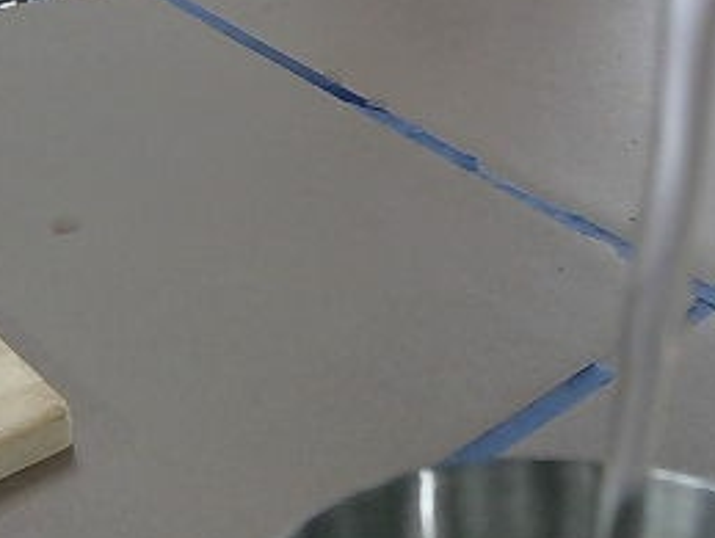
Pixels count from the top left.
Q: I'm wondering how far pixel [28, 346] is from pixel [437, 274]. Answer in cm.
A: 15.8cm
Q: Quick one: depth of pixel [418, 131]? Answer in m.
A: 0.609m
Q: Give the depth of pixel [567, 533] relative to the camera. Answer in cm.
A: 13.3cm
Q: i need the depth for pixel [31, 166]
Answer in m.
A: 0.560m
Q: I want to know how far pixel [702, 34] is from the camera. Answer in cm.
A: 12.2cm
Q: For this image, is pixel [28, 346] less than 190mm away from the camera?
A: No
